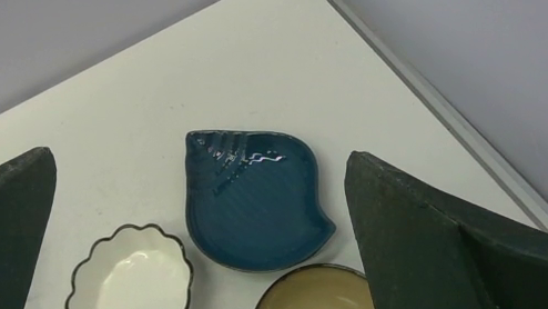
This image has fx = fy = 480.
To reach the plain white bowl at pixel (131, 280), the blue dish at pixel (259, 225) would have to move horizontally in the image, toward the left.
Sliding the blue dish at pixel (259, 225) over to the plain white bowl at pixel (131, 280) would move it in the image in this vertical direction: down.
